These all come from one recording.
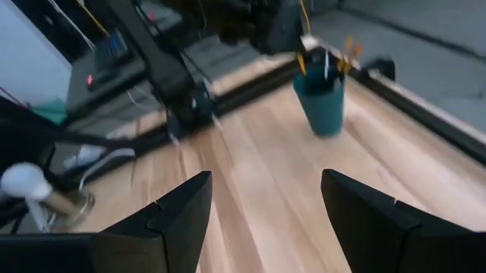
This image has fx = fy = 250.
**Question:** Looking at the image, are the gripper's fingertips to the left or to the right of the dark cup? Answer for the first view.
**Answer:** left

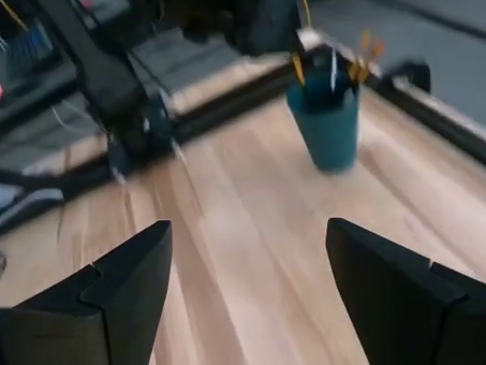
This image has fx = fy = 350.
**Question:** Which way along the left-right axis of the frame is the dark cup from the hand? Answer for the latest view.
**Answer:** right

